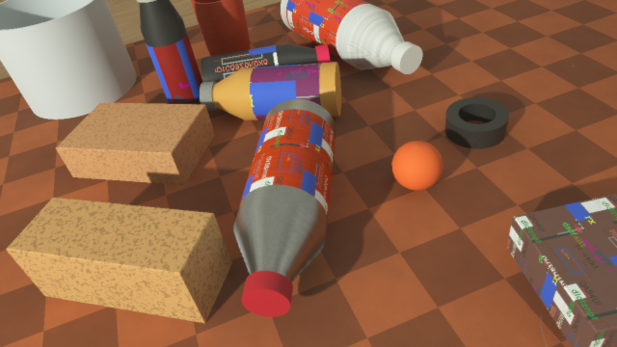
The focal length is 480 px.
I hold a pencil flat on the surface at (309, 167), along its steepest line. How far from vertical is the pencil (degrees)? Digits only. 50
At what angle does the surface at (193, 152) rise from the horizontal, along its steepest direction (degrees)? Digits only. 90
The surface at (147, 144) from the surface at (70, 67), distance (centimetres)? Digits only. 18
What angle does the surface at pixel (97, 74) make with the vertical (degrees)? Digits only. 1
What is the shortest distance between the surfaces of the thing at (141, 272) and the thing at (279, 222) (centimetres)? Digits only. 1
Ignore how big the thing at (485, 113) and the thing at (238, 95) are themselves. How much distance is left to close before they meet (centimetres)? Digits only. 10
